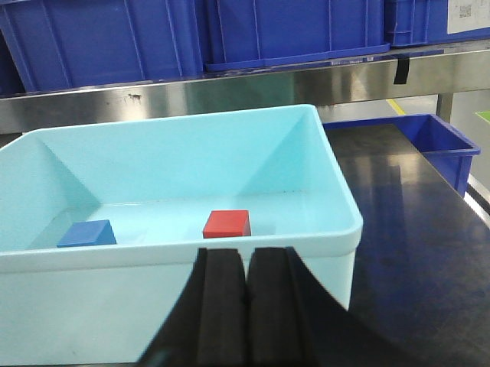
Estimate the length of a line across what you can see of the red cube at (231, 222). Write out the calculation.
Real size ≈ 3.8 cm
Edges: (205, 224), (249, 222)
Size in pixels = sqrt((249 - 205)^2 + (224 - 222)^2) = 44 px
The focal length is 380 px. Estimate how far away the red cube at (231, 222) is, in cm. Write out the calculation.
Distance = focal length * real size / size in pixels = 380 * 3.8 / 44 = 32.8 cm
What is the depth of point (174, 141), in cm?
41.8
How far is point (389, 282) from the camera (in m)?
0.295
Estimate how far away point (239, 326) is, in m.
0.079
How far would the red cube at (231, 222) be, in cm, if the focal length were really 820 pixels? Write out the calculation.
Distance = focal length * real size / size in pixels = 820 * 3.8 / 44 = 70.8 cm
